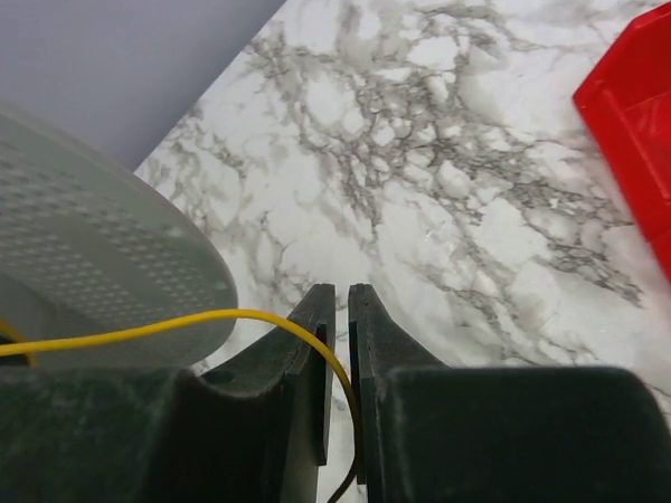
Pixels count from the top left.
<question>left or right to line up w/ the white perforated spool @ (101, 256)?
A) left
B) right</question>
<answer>A</answer>
